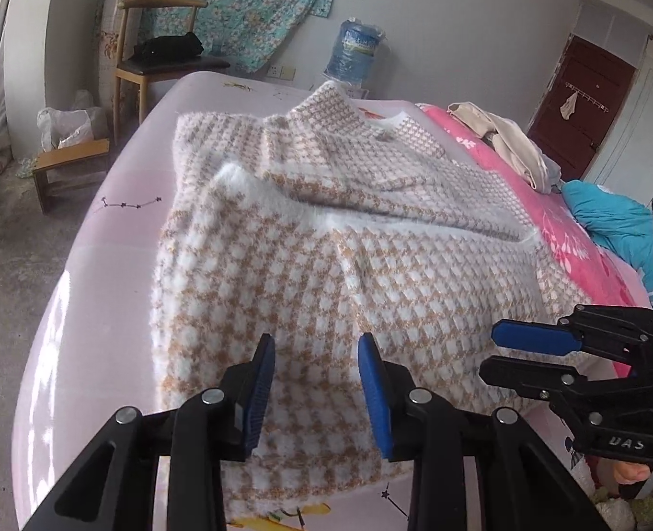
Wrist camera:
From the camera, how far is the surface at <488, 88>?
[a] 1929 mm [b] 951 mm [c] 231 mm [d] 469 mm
a
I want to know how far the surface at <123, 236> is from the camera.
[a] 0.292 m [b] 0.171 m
b
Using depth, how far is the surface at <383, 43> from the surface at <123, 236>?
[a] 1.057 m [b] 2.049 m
b
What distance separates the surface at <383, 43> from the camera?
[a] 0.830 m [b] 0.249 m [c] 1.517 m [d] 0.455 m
c
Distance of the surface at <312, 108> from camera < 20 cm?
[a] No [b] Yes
a
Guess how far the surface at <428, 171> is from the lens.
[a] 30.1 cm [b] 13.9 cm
a
